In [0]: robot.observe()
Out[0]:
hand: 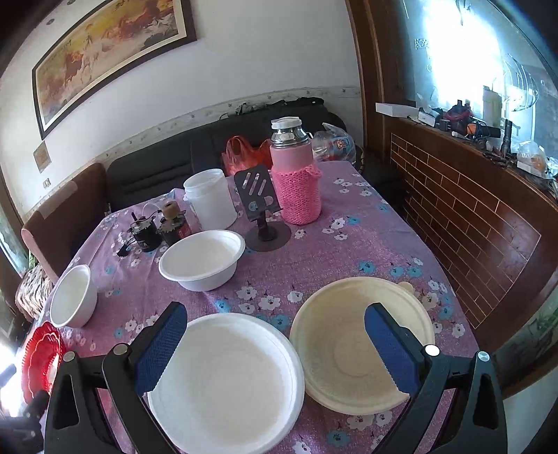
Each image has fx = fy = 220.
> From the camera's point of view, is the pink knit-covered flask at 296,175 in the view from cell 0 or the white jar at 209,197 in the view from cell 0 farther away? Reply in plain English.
Of the white jar at 209,197 in the view from cell 0 and the pink knit-covered flask at 296,175 in the view from cell 0, the more distant from the viewpoint is the white jar.
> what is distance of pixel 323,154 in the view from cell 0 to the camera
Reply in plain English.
From where the picture was taken, pixel 323,154 in the view from cell 0 is about 104.0 centimeters away.
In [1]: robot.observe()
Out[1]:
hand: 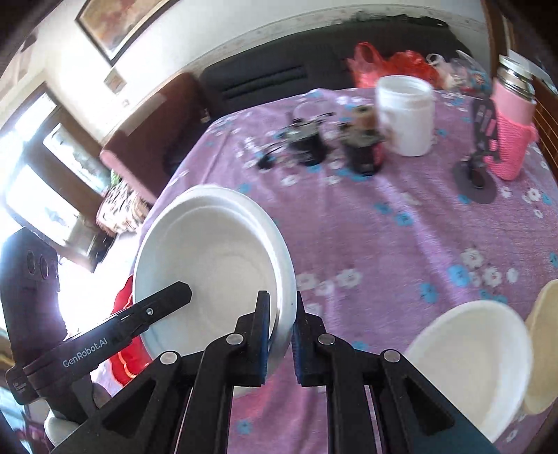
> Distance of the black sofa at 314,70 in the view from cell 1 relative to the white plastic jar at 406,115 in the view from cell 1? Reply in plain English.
The black sofa at 314,70 in the view from cell 1 lies at a distance from the white plastic jar at 406,115 in the view from cell 1 of about 107.8 centimeters.
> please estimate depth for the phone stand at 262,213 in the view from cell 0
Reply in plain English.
The distance from the camera to the phone stand at 262,213 in the view from cell 0 is 35.2 centimeters.
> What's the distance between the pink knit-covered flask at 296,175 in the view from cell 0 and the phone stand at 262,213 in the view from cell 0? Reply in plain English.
Between the pink knit-covered flask at 296,175 in the view from cell 0 and the phone stand at 262,213 in the view from cell 0, the distance is 8.5 centimeters.
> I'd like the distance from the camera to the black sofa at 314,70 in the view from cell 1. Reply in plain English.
The black sofa at 314,70 in the view from cell 1 appears at a camera distance of 91.6 centimeters.
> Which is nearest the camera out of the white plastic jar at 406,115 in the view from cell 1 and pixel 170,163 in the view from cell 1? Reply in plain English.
Of the white plastic jar at 406,115 in the view from cell 1 and pixel 170,163 in the view from cell 1, the one in front from the camera's view is the white plastic jar at 406,115 in the view from cell 1.
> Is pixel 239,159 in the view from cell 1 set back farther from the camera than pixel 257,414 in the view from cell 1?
Yes.
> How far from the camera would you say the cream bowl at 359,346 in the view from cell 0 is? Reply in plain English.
The depth of the cream bowl at 359,346 in the view from cell 0 is 20.6 centimeters.
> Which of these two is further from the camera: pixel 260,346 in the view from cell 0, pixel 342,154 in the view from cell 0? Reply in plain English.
For pixel 260,346 in the view from cell 0 versus pixel 342,154 in the view from cell 0, the deeper object is pixel 342,154 in the view from cell 0.
